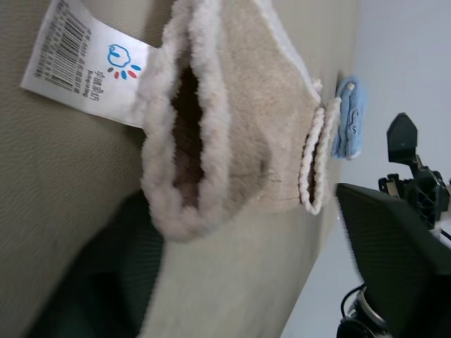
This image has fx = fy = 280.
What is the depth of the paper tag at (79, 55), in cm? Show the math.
Physical size ≈ 2.8 cm
Endpoints: (36, 40), (139, 76)
Size in the image = √((139 − 36)² + (76 − 40)²) = 109 px
Distance = focal length × physical size ÷ size in the image = 280 × 2.8 ÷ 109 = 7.2 cm
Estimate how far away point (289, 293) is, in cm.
32.4
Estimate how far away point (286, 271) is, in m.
0.292
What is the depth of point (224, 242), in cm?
15.6
